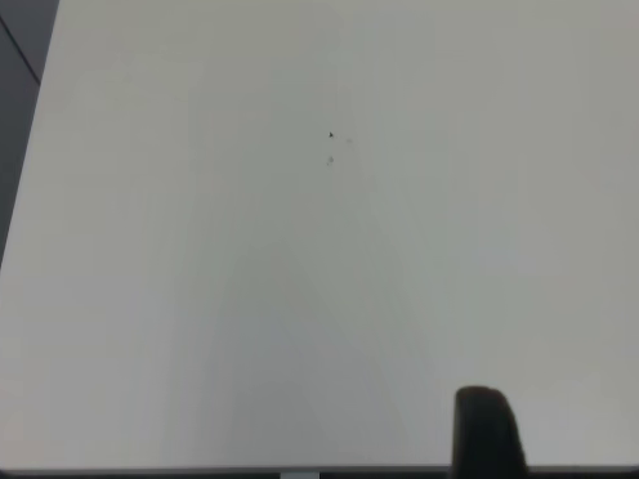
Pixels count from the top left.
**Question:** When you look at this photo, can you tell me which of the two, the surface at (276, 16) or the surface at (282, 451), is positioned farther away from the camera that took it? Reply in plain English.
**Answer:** The surface at (276, 16) sits farther back.

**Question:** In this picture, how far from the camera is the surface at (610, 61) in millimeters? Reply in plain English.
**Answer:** The camera is 584 mm from the surface at (610, 61).

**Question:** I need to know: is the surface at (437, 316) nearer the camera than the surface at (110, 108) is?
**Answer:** yes

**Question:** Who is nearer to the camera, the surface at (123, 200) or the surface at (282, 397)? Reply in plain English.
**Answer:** That's the surface at (282, 397).

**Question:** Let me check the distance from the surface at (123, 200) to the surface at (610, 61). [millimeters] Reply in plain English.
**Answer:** 369 mm or so.

